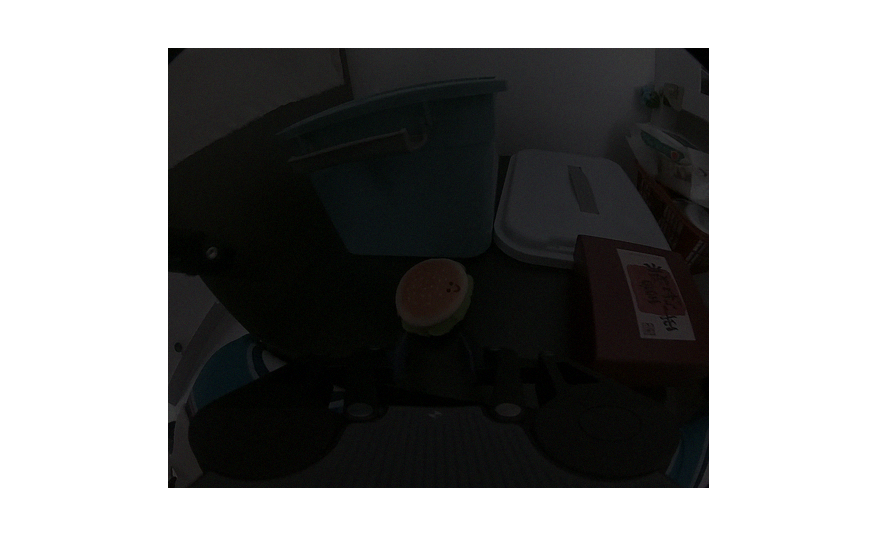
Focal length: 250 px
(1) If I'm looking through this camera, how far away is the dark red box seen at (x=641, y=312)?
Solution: 10.7 centimeters
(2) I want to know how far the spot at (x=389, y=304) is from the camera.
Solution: 19.9 centimeters
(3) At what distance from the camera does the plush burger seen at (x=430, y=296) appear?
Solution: 15.8 centimeters
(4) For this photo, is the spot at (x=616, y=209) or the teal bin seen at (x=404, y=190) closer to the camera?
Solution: The teal bin seen at (x=404, y=190)
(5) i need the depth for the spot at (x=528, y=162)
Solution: 31.3 centimeters
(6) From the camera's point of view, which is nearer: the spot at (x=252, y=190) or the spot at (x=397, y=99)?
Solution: The spot at (x=397, y=99)
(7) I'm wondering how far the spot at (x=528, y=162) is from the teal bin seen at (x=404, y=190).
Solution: 23.0 centimeters
